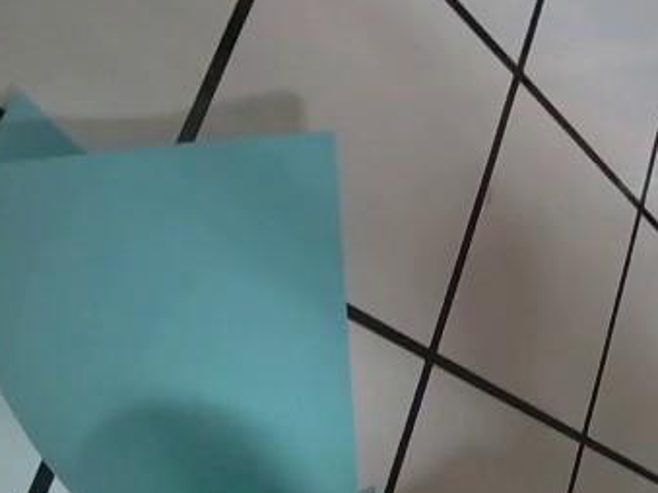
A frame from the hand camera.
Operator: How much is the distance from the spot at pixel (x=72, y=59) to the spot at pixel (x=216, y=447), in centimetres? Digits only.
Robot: 9.0
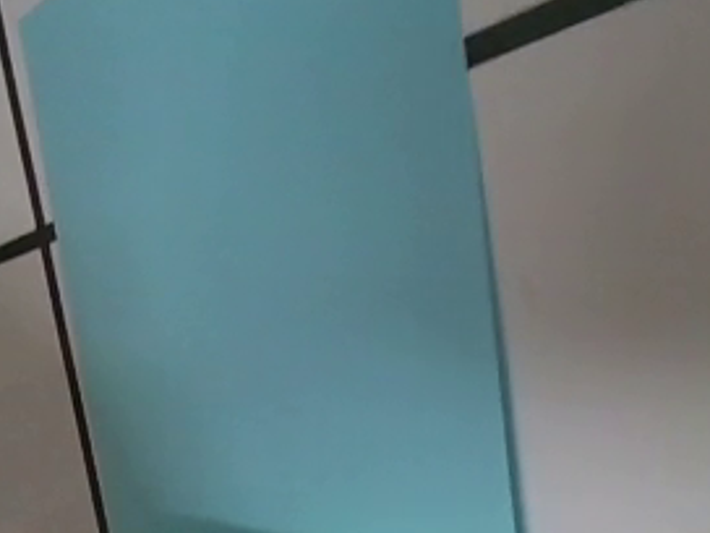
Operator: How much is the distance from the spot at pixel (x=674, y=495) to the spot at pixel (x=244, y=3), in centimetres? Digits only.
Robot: 9.4
